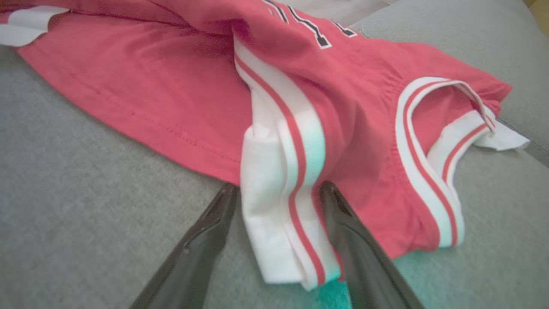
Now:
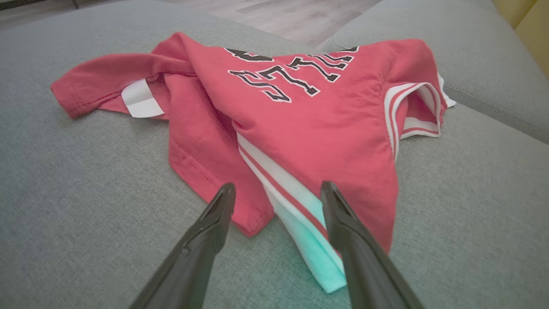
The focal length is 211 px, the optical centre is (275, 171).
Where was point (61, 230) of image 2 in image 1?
out of view
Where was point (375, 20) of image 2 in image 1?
[420, 12]
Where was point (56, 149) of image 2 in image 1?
out of view
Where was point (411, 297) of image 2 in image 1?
on the gripper
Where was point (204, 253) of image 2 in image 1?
on the gripper
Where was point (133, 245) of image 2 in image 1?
out of view
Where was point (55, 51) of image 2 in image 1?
out of view
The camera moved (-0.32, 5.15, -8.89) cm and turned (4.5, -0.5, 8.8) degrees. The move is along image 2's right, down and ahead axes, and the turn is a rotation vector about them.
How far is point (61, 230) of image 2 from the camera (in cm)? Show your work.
Match in image 1: out of view, so can't triangulate
Depth ≈ 13.7 cm
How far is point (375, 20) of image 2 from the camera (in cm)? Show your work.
Match in image 1: (420, 12)
Lens distortion: too large to triangulate
Depth ≈ 55.9 cm
